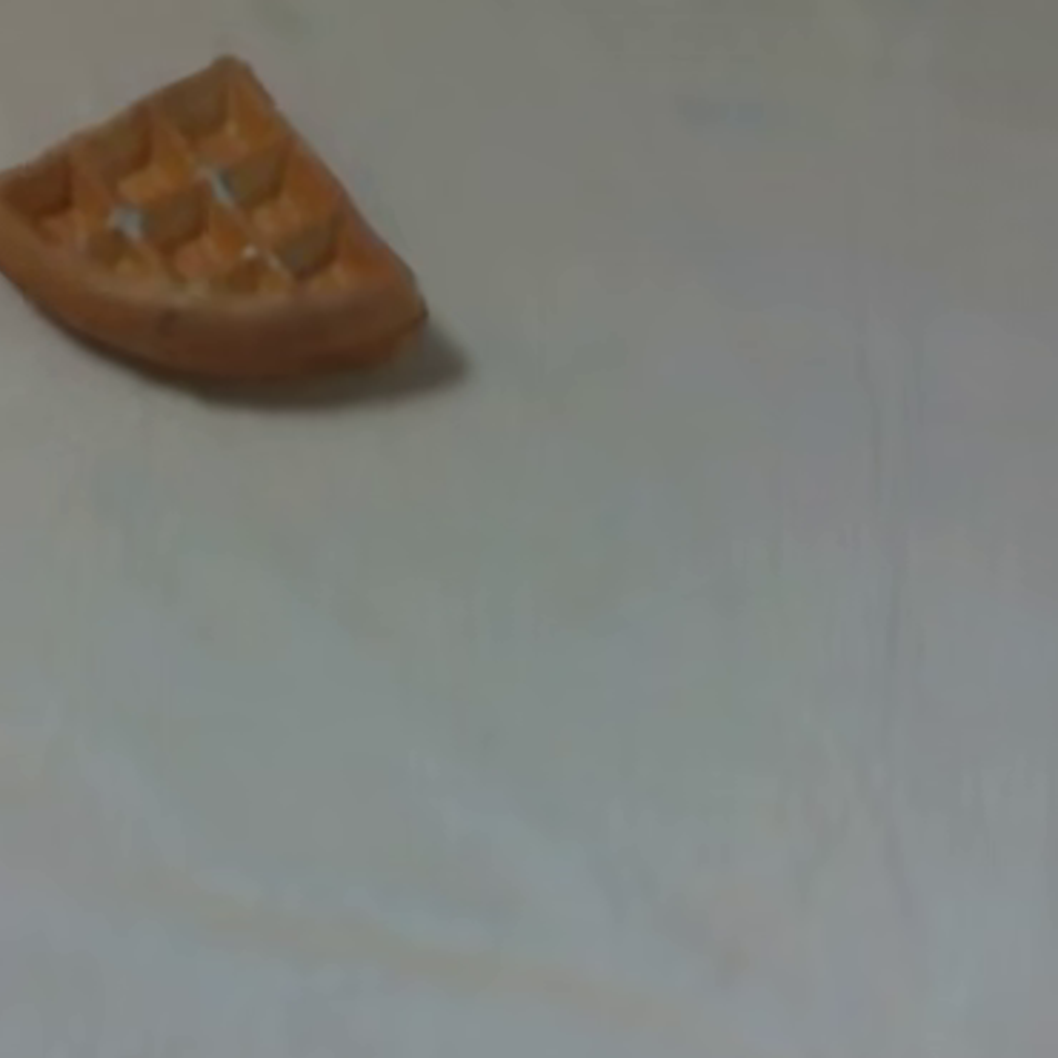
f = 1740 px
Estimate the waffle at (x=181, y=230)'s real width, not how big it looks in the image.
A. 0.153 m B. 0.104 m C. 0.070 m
C
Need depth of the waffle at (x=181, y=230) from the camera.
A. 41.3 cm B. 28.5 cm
A
